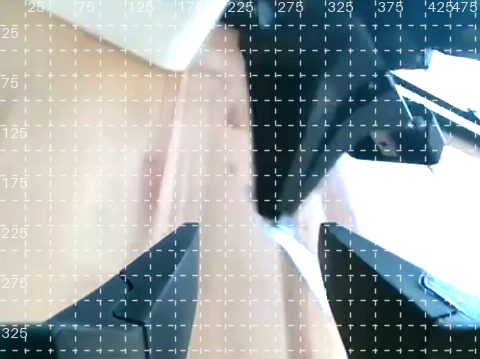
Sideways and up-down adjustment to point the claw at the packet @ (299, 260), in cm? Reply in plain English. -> Needs 3.8 cm right and 9.7 cm down to point at the packet @ (299, 260).
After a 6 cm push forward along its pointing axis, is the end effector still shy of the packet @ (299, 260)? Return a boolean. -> True
